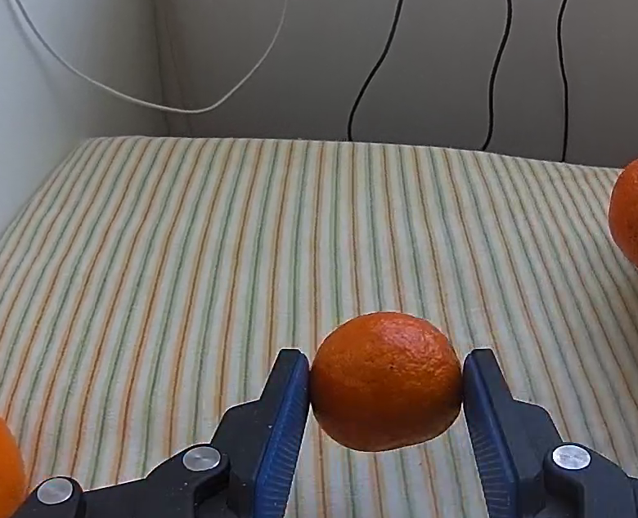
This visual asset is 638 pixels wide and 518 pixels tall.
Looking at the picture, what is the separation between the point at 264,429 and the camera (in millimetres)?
91

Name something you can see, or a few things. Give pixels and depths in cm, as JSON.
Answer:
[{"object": "striped cloth", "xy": [233, 245], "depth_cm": 23.8}]

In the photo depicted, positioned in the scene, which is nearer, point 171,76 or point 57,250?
point 57,250

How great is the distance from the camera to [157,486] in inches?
2.93

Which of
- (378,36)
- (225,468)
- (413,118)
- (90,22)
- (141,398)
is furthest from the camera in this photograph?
(413,118)

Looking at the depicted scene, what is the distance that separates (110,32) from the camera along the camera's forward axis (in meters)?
0.335

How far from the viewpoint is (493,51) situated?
391mm

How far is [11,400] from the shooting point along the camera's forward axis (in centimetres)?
17.3

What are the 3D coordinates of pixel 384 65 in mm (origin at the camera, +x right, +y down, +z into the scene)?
(54, -167, 411)

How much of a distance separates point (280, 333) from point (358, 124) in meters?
0.298

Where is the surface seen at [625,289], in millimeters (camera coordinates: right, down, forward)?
(151, 17, 217)

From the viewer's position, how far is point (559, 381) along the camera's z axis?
18.3 centimetres

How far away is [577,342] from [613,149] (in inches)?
14.73

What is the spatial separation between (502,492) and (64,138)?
0.324 meters

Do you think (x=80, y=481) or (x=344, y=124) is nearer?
(x=80, y=481)

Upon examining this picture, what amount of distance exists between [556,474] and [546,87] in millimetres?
438

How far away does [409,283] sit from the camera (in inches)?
8.82

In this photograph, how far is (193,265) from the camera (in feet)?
0.751
